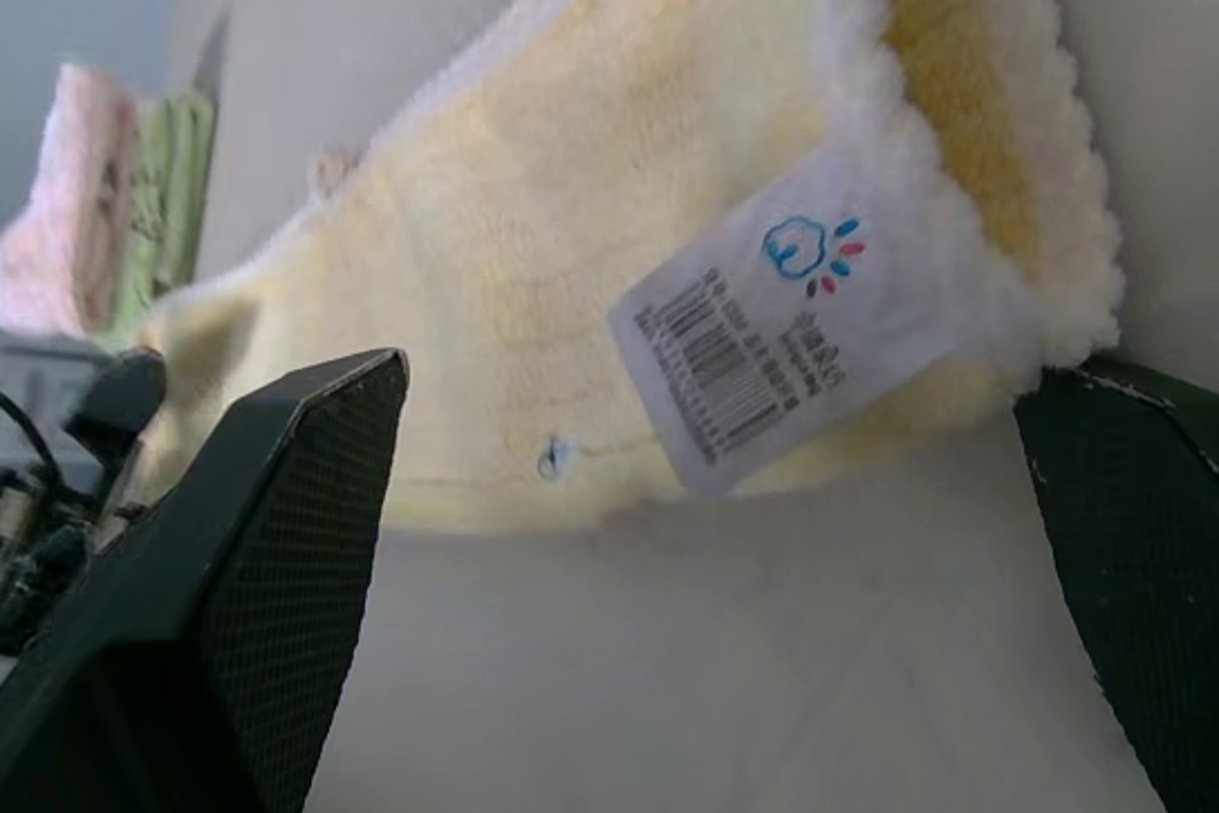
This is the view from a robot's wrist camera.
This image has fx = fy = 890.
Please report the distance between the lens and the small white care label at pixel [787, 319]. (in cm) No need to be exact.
9 cm
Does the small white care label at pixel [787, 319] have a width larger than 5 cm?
No
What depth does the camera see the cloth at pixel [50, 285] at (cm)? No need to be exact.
50 cm
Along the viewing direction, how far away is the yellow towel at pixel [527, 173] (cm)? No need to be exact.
15 cm
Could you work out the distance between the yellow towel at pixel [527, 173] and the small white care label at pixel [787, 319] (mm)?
67 mm
